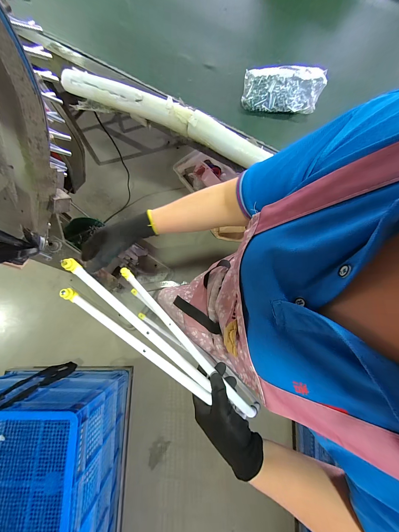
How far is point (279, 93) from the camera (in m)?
0.683
